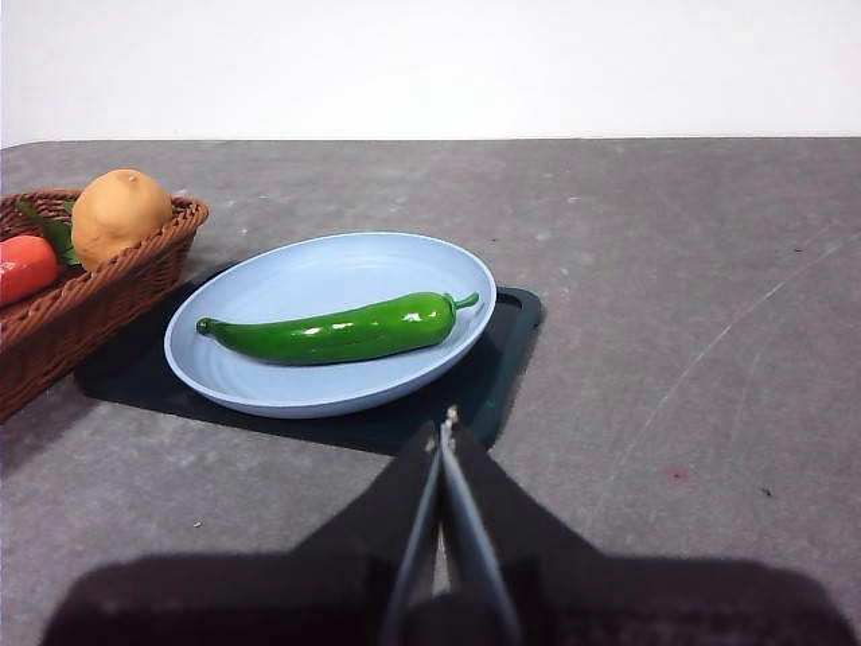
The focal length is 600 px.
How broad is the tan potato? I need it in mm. Approx. 67 millimetres.
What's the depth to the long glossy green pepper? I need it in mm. Approx. 343 millimetres.
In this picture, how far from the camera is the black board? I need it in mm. Approx. 348 millimetres.
